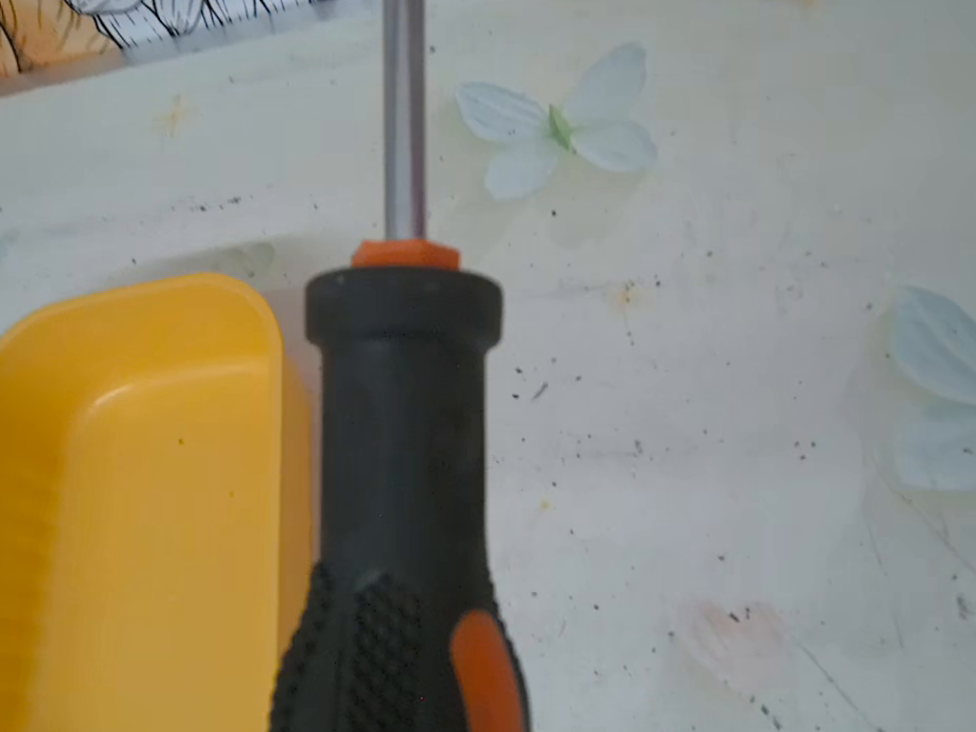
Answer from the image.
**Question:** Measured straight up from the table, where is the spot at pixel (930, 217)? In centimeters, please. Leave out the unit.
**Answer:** 0.0

